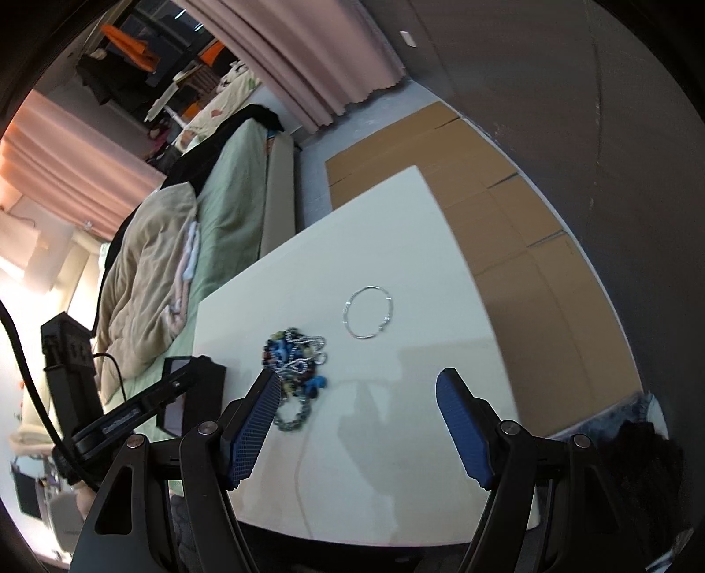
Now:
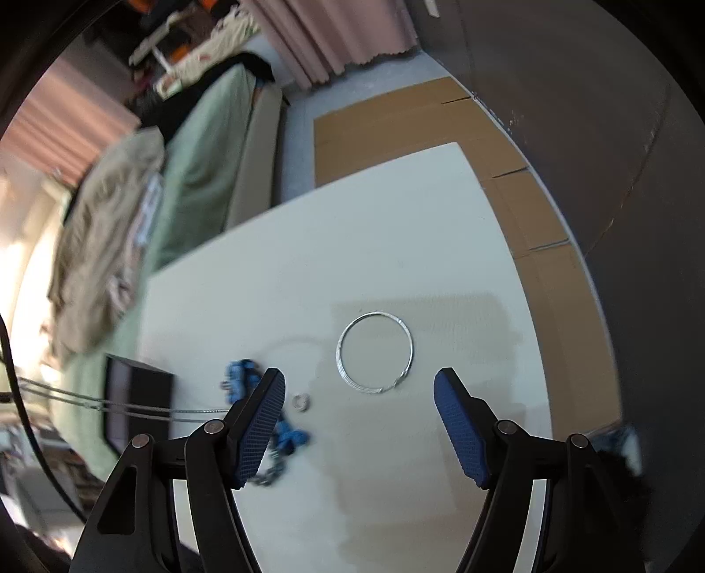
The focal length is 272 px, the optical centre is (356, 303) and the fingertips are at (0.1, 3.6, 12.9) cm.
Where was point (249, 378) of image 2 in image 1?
[286, 348]
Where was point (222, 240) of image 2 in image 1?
[257, 265]
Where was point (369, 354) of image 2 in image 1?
[365, 314]
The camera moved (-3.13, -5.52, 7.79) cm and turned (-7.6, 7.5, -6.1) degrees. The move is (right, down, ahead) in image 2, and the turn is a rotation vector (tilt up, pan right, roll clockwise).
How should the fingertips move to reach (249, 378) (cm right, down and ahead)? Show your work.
Match in image 1: (286, 348)
Lens distortion: small
Without the rotation = (286, 348) rotated by (7.6, -7.5, 6.1) degrees = (245, 303)
Parallax in y = 303 - 378 = -75 px
Pixels from centre = 303 - 303 = 0 px
Depth = (focal length × move down - pixels from centre × move ahead) / parallax = (272 × (-5.52) - 0 × 7.79) / (-75) = (-1501.44 - 0) / (-75) = -1501.44 / (-75) = 20.0 cm
Right of the camera ≈ -8.6 cm
Down from the camera ≈ 6.0 cm
Offset = (right, down, depth) - fingertips = (-8.6, 6.0, 20.0) - (0.1, 3.6, 12.9) = (-8.7, 2.4, 7.1) cm
If I closed now, would that point be between the fingertips? no
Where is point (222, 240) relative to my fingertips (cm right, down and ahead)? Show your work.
Match in image 1: (257, 265)
Lens distortion: too large to triangulate
Estimated depth ≈ 27.0 cm
Right of the camera ≈ -14.9 cm
Down from the camera ≈ -6.9 cm
Offset = (right, down, depth) - fingertips = (-14.9, -6.9, 27.0) - (0.1, 3.6, 12.9) = (-15.0, -10.5, 14.1) cm
If I closed now, would that point be between the fingertips? no
